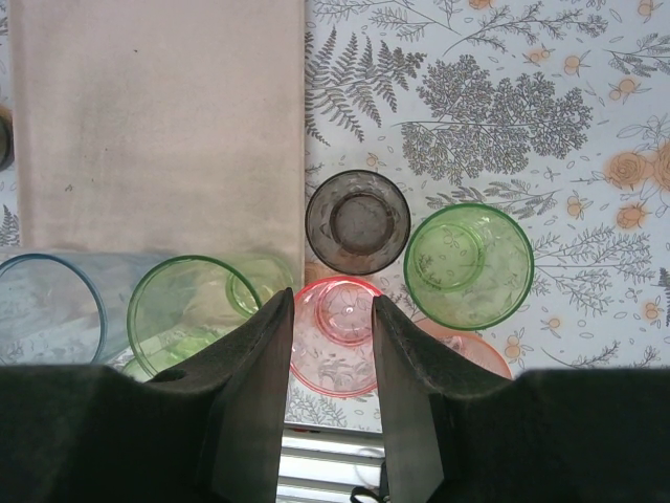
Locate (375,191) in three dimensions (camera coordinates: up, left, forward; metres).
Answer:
(0.049, -0.032, 0.343)

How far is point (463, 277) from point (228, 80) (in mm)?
268

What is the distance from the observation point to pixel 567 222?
13.58 inches

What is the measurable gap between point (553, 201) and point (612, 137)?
0.07 meters

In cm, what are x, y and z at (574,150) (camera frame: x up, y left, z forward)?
(8.3, -19.8, 34.1)

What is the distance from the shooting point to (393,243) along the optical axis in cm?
33.3

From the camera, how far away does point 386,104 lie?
353mm

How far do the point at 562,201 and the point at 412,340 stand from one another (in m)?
0.31

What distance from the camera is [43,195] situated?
0.39 metres

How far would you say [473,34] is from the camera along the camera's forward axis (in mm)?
342

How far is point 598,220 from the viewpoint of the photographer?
34.2 cm

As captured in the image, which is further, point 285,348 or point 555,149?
point 555,149

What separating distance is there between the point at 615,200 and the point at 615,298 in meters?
0.08

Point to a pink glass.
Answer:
(337,361)

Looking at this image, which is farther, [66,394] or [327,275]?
[327,275]

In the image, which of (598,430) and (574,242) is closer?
(598,430)

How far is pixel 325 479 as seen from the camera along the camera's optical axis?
38.3 centimetres

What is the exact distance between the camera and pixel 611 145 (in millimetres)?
337
